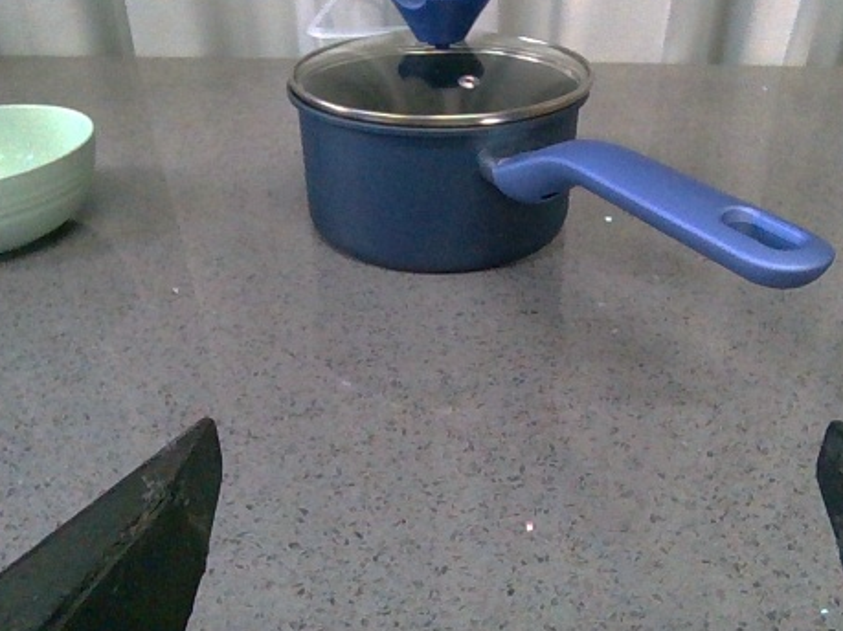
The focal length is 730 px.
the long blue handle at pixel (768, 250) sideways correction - 4 inches to the right
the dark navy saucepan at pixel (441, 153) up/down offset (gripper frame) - 2 inches down
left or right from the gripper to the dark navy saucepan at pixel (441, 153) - left
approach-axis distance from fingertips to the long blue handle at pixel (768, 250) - 5 inches
